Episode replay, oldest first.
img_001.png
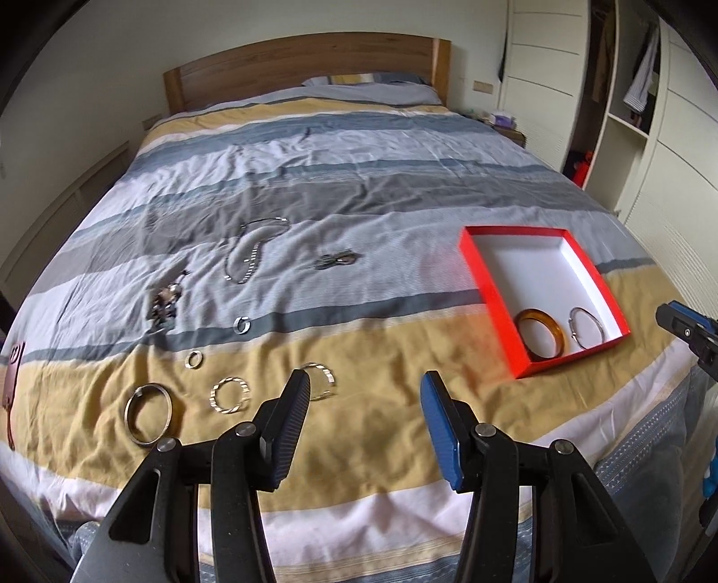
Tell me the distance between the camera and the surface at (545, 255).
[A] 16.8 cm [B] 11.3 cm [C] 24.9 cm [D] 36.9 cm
D
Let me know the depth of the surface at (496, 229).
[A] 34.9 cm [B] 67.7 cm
A
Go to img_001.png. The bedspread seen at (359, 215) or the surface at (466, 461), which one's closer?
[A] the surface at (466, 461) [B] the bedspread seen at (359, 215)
A
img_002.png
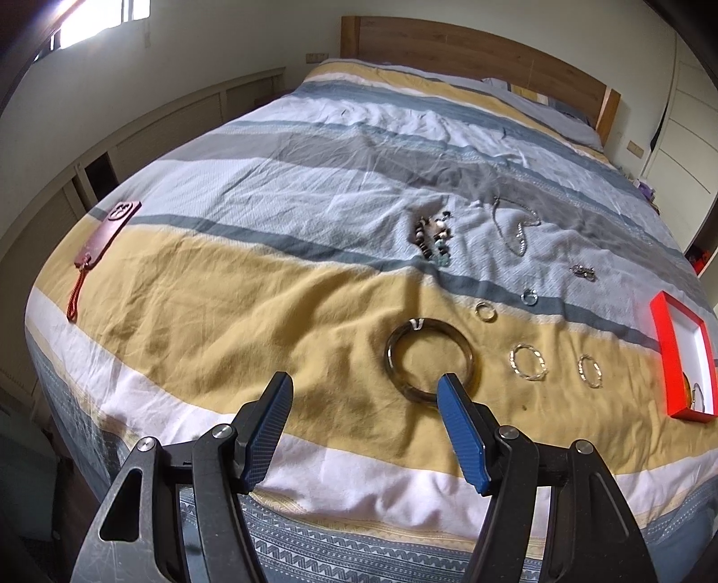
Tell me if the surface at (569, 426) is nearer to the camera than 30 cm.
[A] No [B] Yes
B
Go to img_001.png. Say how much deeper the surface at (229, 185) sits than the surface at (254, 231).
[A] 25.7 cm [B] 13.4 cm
B
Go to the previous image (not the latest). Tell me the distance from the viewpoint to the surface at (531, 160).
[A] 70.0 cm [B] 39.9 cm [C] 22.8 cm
A
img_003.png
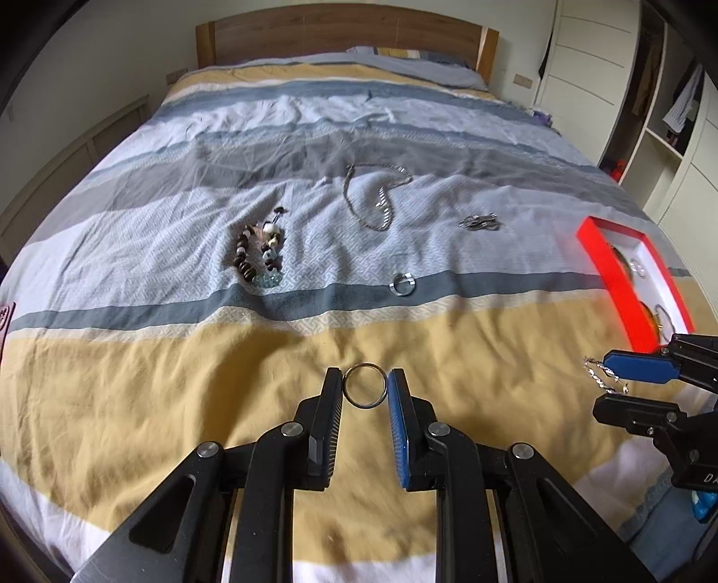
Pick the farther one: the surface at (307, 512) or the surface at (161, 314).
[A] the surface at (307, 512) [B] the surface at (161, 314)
B
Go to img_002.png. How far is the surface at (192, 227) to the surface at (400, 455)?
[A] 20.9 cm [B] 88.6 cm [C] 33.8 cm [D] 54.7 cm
C
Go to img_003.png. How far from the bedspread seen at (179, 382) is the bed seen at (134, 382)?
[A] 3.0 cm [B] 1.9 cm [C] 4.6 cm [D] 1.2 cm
C
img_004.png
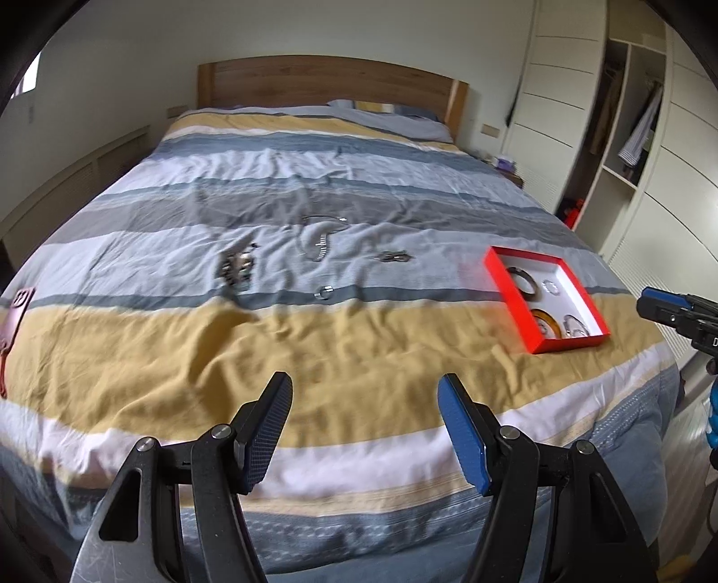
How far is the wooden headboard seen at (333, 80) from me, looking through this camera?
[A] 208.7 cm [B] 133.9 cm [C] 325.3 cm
B
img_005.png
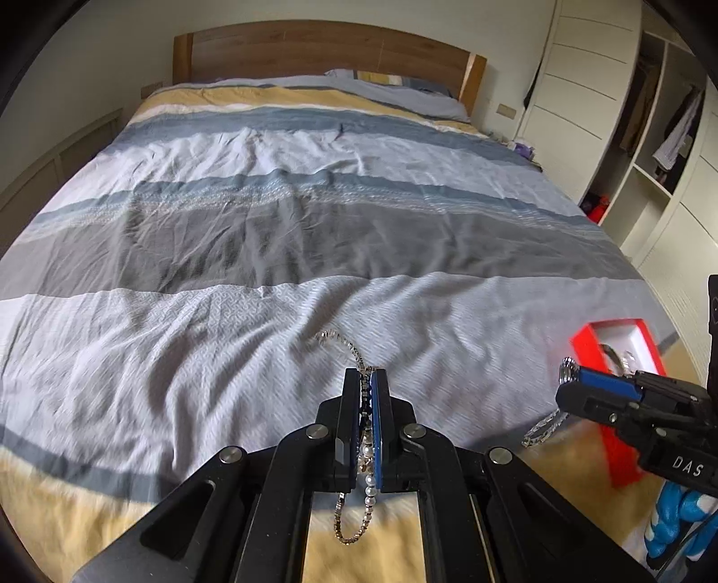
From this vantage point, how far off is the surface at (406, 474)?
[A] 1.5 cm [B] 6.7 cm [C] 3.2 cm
B
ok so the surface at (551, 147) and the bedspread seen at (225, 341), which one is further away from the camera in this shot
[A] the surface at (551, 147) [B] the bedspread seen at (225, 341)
A
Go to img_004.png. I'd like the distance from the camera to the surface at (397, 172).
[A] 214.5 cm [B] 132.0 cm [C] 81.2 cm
C
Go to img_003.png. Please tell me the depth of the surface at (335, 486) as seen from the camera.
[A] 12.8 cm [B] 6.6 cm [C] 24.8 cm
A
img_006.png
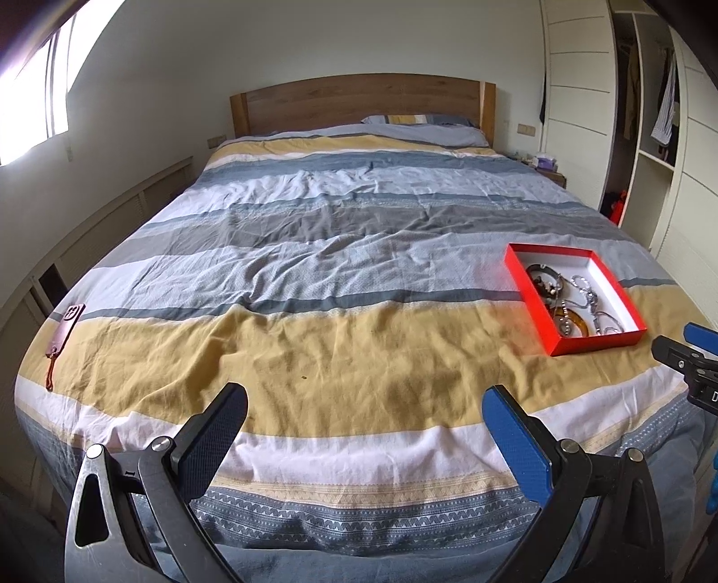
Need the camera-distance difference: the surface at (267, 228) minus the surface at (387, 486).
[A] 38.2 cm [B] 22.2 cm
A
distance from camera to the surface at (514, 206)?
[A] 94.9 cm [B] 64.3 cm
B
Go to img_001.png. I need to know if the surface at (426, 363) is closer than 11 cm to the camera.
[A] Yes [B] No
B
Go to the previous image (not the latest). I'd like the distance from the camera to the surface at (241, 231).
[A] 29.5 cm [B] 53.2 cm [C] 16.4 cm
A
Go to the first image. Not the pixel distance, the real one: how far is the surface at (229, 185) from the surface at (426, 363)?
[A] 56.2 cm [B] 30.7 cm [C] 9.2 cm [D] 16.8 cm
A
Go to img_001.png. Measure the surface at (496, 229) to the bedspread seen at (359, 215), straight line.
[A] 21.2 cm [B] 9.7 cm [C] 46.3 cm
A
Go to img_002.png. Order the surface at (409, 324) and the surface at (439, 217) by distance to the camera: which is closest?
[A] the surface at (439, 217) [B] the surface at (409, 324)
B
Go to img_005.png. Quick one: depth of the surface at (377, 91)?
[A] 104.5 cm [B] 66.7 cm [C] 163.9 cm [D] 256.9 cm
A
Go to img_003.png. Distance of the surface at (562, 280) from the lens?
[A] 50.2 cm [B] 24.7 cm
B
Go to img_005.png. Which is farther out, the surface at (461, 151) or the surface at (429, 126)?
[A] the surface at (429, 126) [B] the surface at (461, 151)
A
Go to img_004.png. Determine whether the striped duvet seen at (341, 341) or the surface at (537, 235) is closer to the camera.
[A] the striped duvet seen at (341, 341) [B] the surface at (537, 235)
A
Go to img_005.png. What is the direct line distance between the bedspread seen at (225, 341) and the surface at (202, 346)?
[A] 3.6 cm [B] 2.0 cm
B
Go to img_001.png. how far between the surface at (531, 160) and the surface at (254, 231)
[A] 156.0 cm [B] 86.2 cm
B
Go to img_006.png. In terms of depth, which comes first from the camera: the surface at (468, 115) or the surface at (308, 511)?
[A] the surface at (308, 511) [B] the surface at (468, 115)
A
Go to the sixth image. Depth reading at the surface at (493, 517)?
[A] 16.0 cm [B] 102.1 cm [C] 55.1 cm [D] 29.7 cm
A
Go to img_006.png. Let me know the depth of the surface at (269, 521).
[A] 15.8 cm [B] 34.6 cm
A
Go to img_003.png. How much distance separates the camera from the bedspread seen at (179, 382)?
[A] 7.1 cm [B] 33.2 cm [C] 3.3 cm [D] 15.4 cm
D
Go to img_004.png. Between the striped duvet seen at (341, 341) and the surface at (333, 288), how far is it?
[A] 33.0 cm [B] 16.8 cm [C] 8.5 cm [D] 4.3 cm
C
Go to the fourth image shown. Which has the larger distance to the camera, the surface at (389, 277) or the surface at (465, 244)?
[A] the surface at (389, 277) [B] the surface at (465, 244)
B
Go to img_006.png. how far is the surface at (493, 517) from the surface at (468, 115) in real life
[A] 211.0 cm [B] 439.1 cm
A
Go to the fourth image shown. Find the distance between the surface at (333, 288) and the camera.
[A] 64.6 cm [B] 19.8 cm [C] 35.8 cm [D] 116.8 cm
C
